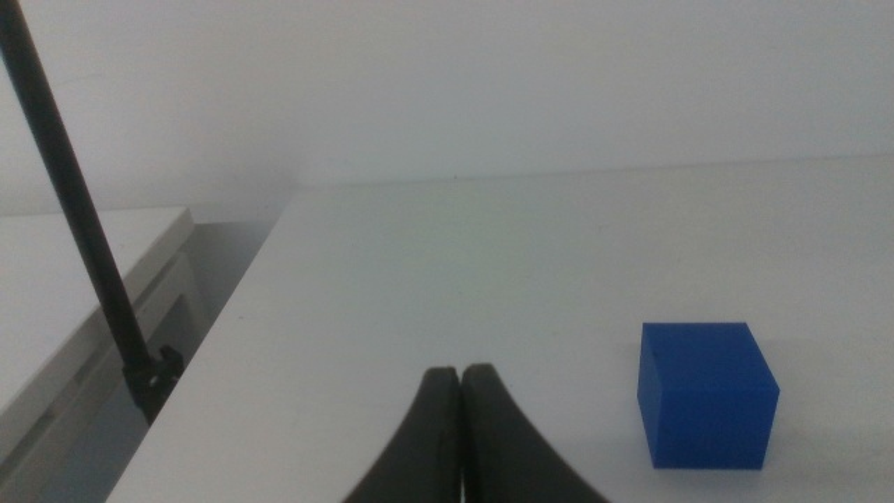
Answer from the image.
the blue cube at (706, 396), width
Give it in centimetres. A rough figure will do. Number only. 7
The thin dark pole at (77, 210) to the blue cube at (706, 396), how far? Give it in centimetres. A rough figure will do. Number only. 38
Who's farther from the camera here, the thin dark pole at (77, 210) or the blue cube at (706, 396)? thin dark pole
